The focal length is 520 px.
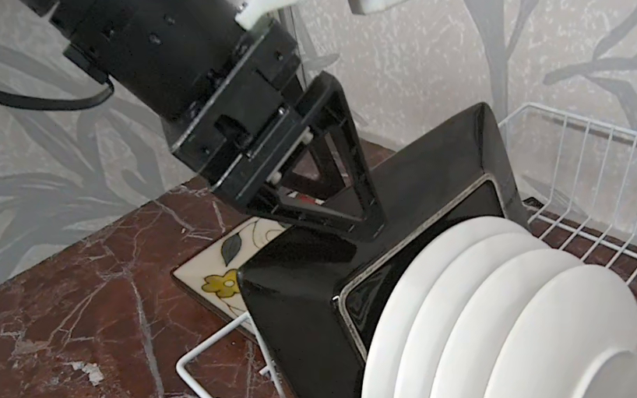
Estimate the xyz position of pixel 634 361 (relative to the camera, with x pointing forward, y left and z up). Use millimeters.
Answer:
(274, -187, -88)

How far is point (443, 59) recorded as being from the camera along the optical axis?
2.313 ft

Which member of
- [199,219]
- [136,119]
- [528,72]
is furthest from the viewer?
[136,119]

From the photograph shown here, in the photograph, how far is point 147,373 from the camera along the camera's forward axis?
0.530 meters

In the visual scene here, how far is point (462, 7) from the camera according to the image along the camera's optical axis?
65.1cm

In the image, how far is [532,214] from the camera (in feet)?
2.020

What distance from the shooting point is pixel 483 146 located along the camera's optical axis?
347 millimetres

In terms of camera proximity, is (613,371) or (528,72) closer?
(613,371)

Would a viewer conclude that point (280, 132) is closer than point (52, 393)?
Yes

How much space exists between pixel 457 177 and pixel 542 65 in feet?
1.116

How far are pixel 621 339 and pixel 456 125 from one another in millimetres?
163

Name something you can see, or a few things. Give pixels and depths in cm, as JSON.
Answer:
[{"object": "black-backed square plate", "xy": [317, 332], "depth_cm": 27.7}]

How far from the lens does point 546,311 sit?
25.4 centimetres

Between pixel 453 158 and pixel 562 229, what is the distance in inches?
12.78

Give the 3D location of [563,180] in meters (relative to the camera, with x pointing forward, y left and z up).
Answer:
(0.625, -0.305, 0.023)

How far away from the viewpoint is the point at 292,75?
24.9 centimetres

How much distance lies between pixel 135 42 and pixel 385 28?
56.9cm

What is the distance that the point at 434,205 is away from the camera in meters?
0.316
